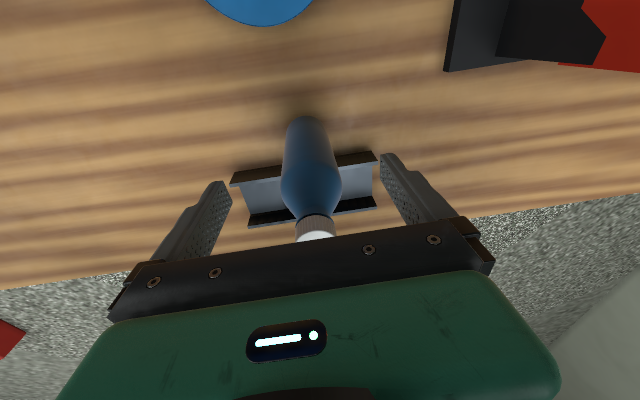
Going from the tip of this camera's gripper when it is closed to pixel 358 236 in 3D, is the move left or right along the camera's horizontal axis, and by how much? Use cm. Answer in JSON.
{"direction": "right", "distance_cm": 2.5}

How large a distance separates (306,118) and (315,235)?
0.20 m

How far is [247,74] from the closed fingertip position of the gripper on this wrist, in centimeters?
20.2

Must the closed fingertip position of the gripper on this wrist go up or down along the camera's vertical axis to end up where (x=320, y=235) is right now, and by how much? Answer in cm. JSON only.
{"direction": "down", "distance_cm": 3.9}

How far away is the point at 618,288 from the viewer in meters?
2.41

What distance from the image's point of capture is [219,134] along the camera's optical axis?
1.062ft

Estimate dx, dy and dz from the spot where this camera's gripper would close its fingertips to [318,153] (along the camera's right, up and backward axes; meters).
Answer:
(0.011, 0.029, -0.049)

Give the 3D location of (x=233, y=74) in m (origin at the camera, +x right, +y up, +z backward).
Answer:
(-0.108, 0.157, -0.282)

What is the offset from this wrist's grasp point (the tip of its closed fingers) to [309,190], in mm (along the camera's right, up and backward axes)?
(4, -7, -17)

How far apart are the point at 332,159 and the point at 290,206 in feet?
0.22

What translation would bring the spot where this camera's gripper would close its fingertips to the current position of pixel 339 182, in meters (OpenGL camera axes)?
(0.030, 0.001, -0.040)

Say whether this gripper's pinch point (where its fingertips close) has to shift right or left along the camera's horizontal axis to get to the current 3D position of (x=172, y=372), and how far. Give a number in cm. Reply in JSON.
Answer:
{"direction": "left", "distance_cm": 2.1}

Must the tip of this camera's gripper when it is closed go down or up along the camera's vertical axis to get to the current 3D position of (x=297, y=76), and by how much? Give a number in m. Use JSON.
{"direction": "up", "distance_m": 0.143}

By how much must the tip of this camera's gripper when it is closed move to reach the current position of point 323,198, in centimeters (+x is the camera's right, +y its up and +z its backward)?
(1.5, -1.4, -1.6)

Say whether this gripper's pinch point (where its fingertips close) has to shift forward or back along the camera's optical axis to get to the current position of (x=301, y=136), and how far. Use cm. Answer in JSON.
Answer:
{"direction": "forward", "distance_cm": 8.5}

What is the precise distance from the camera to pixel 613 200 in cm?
167.1

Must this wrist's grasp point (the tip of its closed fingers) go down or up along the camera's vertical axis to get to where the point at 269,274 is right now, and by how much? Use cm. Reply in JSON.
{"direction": "down", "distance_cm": 3.8}

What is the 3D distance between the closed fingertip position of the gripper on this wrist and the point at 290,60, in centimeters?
19.6

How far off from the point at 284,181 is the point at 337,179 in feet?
0.15

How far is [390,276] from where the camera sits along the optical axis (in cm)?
6.4
